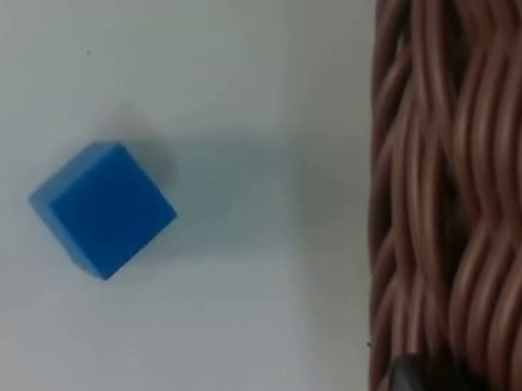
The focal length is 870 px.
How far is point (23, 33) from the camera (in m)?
0.280
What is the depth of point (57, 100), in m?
0.283
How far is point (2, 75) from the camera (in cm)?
27.7
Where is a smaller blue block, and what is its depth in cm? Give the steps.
Location: (105, 208)
Opposite edges: (65, 163), (139, 251)
Span in pixels = sqrt((139 - 65)^2 + (251 - 163)^2) = 115 px
Physical span ≈ 3.8 cm
Depth = focal length * physical span / span in pixels = 870 * 3.8 / 115 = 28.7 cm
